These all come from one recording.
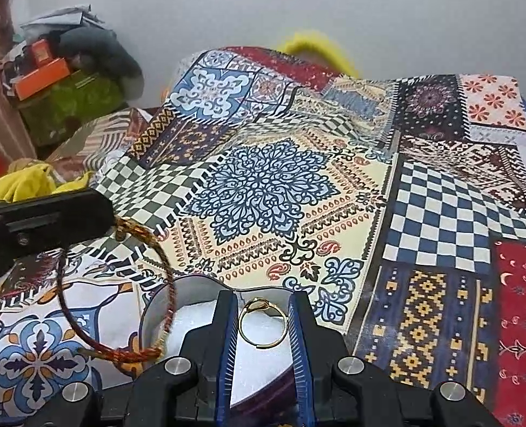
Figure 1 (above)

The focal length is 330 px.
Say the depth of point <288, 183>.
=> 29.2 centimeters
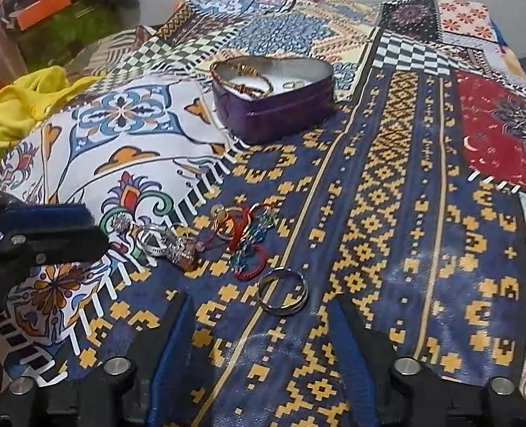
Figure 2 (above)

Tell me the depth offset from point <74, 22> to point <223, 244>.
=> -106.8 centimeters
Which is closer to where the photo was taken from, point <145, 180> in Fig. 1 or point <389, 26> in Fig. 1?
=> point <145, 180> in Fig. 1
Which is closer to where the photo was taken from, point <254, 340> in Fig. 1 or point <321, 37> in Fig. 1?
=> point <254, 340> in Fig. 1
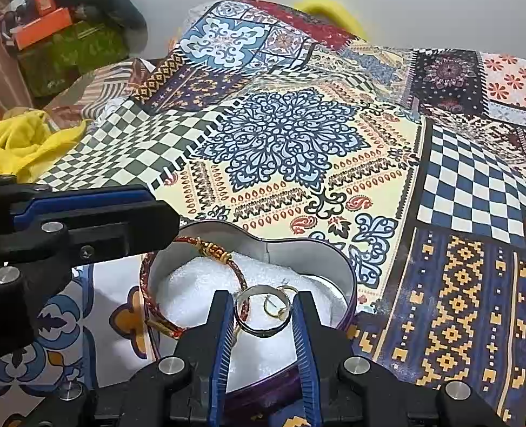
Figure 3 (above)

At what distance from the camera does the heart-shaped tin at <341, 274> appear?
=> 15.1 centimeters
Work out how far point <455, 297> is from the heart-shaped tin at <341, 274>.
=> 7.1 centimeters
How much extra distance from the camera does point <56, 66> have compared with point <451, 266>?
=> 104.1 centimeters
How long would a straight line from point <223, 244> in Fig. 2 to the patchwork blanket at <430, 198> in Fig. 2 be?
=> 11.3 centimeters
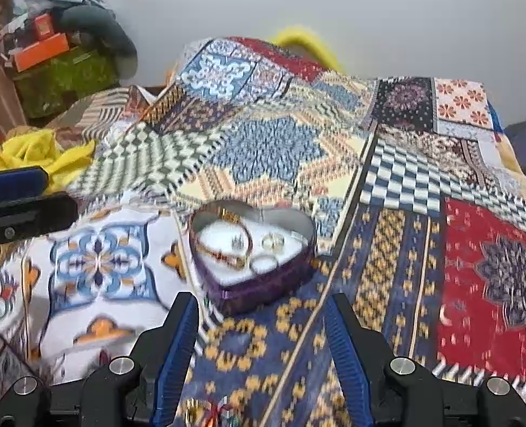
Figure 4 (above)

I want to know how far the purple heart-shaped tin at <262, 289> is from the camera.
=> 22.5 centimeters
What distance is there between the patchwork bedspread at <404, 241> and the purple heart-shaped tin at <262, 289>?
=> 13.3 centimeters
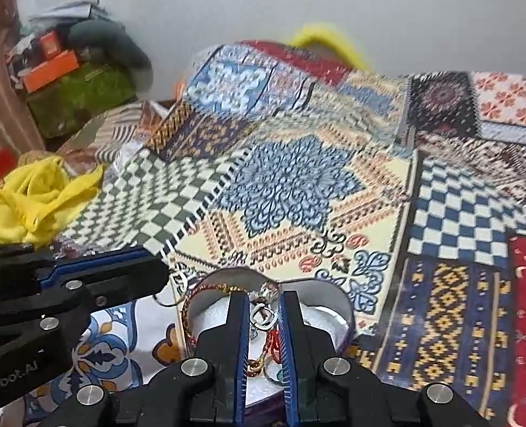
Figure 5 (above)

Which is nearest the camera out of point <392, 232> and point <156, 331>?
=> point <156, 331>
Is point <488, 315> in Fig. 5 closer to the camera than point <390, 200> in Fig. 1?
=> yes
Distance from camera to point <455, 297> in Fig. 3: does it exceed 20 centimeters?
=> no
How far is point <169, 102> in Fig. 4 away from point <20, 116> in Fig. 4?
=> 153.0 centimeters
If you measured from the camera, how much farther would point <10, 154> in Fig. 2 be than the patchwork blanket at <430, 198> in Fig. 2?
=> 6.7 centimeters
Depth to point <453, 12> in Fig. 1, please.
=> 93.1 centimeters
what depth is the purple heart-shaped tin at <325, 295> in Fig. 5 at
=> 19.2 centimeters
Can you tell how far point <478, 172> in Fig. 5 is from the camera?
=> 37.9 centimeters
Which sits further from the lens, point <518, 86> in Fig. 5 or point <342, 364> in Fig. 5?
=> point <518, 86> in Fig. 5
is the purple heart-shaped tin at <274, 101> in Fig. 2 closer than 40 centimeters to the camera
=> yes
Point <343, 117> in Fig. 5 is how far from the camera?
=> 46.1 centimeters
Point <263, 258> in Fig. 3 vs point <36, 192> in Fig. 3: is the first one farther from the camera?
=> yes
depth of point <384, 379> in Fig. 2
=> 7.3 centimeters
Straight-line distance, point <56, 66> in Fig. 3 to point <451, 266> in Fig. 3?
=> 164.2 centimeters
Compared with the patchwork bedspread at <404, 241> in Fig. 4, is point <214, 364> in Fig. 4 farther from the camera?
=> no
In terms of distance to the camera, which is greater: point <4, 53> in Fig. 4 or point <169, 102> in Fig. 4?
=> point <4, 53> in Fig. 4
